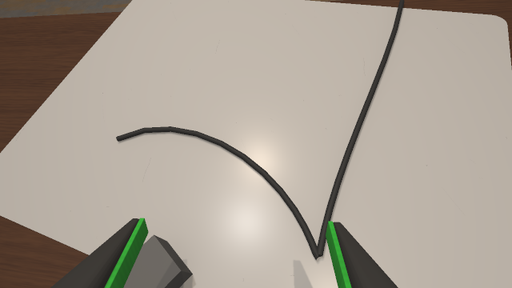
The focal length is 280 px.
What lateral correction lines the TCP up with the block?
0.068 m left

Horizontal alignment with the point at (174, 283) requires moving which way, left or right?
left

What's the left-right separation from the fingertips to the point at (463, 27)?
0.247 m right

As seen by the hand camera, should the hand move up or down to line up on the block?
down

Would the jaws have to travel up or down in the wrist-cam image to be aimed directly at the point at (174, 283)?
down

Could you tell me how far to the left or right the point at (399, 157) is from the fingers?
0.139 m right

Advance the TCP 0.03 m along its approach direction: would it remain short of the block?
yes

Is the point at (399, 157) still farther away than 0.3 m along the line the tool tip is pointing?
no

